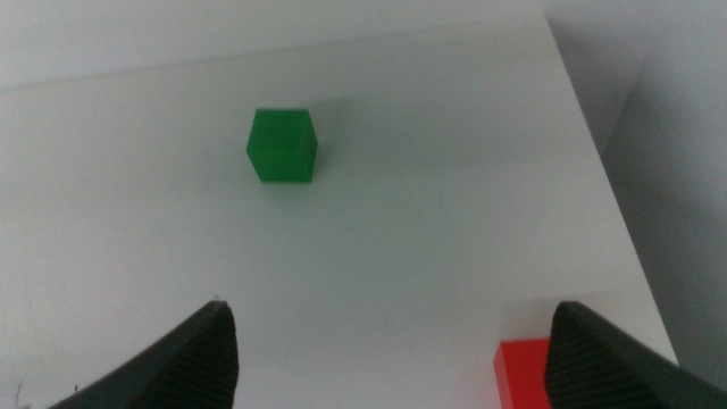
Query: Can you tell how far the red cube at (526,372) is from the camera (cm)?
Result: Roughly 33.4 cm.
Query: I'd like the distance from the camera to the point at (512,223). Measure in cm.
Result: Roughly 45.4 cm.
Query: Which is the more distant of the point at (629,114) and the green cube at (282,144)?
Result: The point at (629,114).
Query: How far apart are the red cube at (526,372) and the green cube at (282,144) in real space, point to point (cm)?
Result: Roughly 27.5 cm.
